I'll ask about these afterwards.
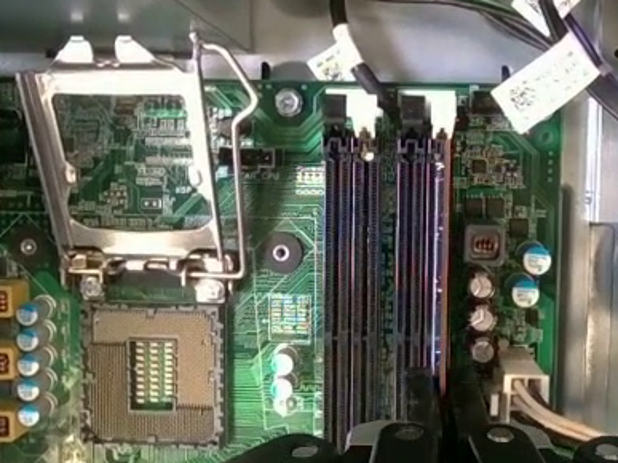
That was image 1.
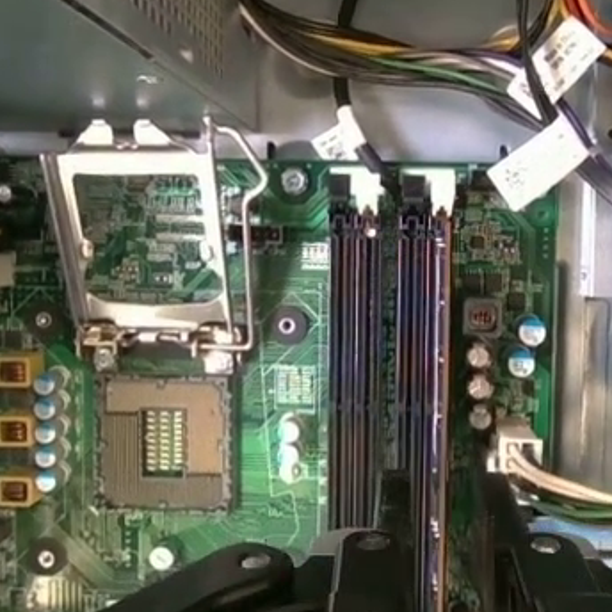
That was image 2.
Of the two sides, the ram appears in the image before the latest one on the right.
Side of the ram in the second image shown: right.
